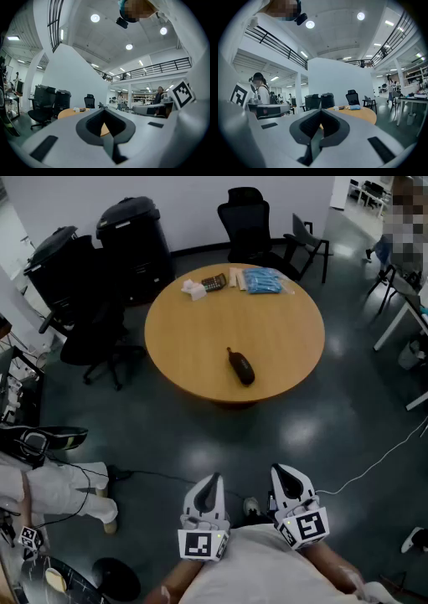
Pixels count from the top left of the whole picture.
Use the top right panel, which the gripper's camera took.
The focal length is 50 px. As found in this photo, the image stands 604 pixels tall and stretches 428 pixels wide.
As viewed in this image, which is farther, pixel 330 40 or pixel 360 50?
pixel 360 50

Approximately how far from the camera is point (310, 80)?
114.08 inches

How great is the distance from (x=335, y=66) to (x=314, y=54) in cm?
292.3

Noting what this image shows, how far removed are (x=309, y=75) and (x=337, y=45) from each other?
428.3cm

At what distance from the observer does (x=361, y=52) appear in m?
4.38

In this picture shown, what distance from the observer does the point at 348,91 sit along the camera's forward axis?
1724mm

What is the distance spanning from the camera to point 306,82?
4463 millimetres

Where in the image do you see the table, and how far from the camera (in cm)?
(364, 114), 53.7 cm

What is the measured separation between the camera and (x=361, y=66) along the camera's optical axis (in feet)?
11.99

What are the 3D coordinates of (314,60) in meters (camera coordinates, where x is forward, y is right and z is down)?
(2.994, -0.567, -1.554)

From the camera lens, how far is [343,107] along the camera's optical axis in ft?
3.15

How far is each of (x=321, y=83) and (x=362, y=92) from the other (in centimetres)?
224.8

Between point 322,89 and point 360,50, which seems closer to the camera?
point 322,89

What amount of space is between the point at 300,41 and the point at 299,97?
3572mm

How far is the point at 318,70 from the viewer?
2836 mm

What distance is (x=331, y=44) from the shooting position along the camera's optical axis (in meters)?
4.04

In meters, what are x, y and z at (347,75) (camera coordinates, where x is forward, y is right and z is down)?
(2.435, 1.281, -0.435)

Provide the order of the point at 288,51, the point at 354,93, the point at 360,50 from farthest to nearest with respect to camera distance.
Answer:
the point at 360,50 > the point at 288,51 > the point at 354,93
